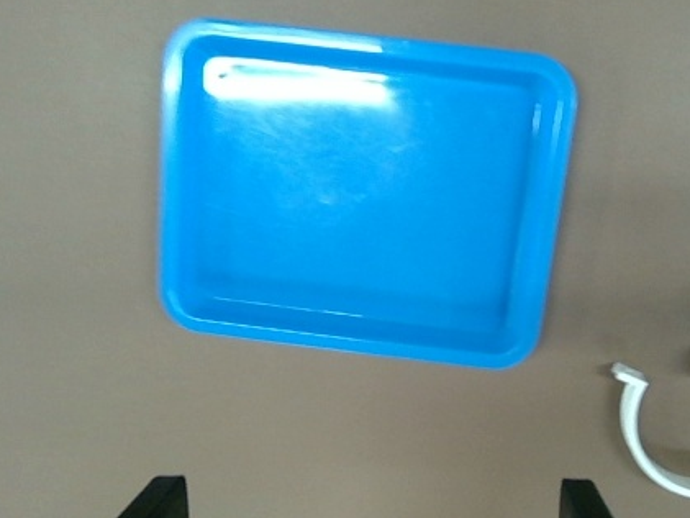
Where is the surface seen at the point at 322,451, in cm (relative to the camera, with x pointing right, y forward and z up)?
(-2.1, 61.4, -18.6)

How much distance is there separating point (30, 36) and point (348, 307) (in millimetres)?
357

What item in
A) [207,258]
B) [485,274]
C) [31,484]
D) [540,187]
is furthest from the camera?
[31,484]

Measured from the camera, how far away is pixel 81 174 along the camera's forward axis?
0.594 m

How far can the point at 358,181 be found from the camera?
21.86 inches

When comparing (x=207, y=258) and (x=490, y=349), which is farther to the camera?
(x=207, y=258)

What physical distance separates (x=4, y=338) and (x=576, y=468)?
0.561 meters

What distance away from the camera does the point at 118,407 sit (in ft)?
2.090

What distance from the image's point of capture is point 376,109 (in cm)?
54.0

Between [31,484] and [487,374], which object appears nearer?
[487,374]

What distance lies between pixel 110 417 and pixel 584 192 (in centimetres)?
49.4

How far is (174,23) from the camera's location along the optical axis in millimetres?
553

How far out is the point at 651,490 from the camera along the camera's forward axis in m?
0.572

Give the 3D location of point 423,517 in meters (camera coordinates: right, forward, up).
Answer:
(0.078, 0.612, -0.254)

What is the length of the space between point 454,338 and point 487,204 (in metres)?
0.122

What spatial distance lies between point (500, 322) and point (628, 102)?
0.216 m

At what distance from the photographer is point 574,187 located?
52.8 centimetres

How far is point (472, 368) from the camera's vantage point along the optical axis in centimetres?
57.4

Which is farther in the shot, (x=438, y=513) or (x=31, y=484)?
(x=31, y=484)

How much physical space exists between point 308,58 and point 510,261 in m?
0.242

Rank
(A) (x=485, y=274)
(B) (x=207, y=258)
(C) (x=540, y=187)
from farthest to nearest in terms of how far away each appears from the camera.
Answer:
(B) (x=207, y=258) → (A) (x=485, y=274) → (C) (x=540, y=187)

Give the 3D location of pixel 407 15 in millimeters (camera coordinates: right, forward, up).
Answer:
(52, 522, 199)

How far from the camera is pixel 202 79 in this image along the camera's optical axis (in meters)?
0.554
